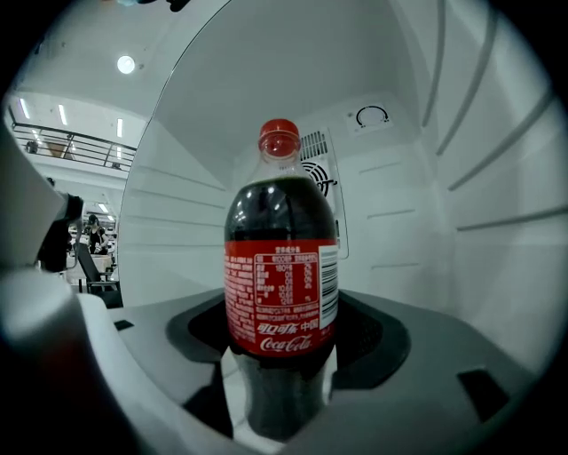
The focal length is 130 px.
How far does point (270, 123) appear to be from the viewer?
0.081 meters

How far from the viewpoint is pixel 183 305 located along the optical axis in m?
0.049

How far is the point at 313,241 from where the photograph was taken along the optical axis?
2.19 inches

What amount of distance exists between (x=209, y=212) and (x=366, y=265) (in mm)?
282

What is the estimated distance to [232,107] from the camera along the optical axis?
0.579 ft

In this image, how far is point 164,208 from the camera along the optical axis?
177mm

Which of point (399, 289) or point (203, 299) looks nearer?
point (203, 299)

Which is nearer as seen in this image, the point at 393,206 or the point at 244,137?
the point at 393,206

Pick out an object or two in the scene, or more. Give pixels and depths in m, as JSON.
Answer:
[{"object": "bottle", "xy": [282, 259], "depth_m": 0.051}, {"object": "fan grille", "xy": [317, 173], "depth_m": 0.182}, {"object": "fridge", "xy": [177, 222], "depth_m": 0.193}]

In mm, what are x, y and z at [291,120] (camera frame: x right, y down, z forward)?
(13, -195, 216)

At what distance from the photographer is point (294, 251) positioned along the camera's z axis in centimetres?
5.2

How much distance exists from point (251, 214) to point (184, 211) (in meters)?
0.222

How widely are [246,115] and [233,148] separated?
10.3cm

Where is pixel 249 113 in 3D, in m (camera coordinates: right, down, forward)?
(-0.062, -0.197, 0.195)

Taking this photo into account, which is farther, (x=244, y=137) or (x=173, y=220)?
(x=244, y=137)

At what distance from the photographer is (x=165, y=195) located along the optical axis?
0.179 m

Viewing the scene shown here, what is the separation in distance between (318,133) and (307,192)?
194 millimetres

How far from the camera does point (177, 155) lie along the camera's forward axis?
0.635 feet
